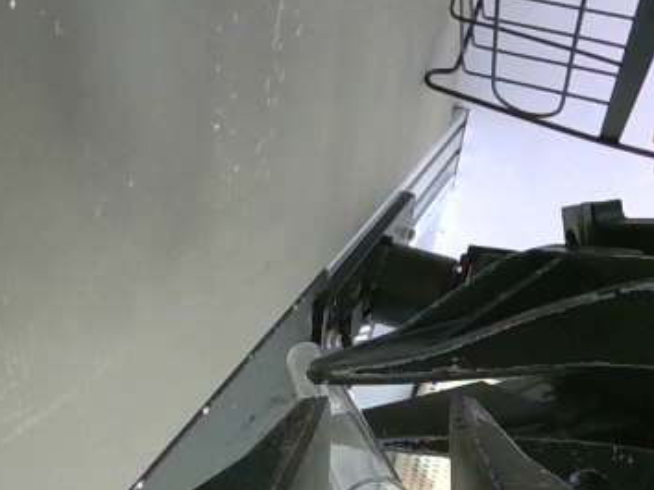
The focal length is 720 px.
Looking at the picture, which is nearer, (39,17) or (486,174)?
(39,17)

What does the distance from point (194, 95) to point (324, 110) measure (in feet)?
0.45

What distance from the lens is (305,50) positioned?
1.146 ft

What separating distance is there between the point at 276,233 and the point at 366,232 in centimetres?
17.8

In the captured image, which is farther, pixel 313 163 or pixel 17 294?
pixel 313 163

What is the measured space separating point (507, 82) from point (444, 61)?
0.359ft

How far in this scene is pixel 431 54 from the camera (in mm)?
582

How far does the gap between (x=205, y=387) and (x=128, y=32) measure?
0.570ft

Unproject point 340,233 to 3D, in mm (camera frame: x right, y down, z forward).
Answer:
(10, -7, 479)

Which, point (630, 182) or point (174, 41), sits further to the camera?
point (630, 182)

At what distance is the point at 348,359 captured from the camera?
20.5 centimetres

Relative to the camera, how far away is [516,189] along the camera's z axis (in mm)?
824

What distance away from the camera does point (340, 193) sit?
45.7 cm

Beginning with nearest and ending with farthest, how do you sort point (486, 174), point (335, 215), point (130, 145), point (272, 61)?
point (130, 145) → point (272, 61) → point (335, 215) → point (486, 174)

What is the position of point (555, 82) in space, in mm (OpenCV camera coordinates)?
(228, -162, 723)

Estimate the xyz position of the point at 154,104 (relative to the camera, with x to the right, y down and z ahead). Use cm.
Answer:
(-5.5, -4.5, 24.4)

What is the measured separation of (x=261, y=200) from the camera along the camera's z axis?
1.136ft

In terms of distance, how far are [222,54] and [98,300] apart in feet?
0.33

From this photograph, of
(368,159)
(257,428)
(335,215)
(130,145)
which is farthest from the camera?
(368,159)

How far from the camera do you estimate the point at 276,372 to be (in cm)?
42.0

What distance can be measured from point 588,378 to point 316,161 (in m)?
0.23

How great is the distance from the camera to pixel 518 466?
0.10 m

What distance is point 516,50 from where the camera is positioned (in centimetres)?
71.5
